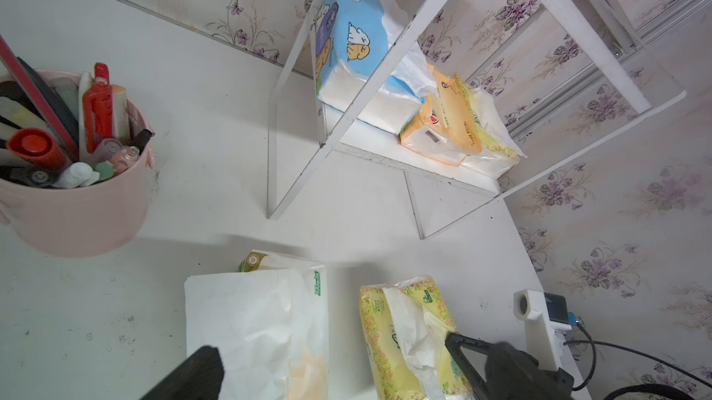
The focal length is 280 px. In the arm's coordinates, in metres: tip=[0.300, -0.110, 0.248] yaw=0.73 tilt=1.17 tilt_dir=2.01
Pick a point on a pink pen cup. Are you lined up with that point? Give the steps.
Pink pen cup: pixel (71, 211)
Going straight down, the gripper lands at: (214, 389)
Error right in the image ≈ -0.132 m
Error up in the image ≈ 0.090 m
Image right, in the arm's axes = (cos(yaw), sin(yaw)) = (cos(0.73), sin(0.73)) = (0.745, 0.667)
Image up, in the arm's axes = (-sin(yaw), cos(yaw)) = (-0.667, 0.745)
Move = error right × image right + error up × image up = -0.132 × (0.745, 0.667) + 0.090 × (-0.667, 0.745) = (-0.158, -0.021) m
Goal = tip + move = (0.300, -0.110) + (-0.158, -0.021) = (0.142, -0.131) m
Length of the move = √((-0.158)² + (-0.021)²) = 0.159 m
Lined up (within 0.02 m)? 0.159 ≥ 0.02, so no
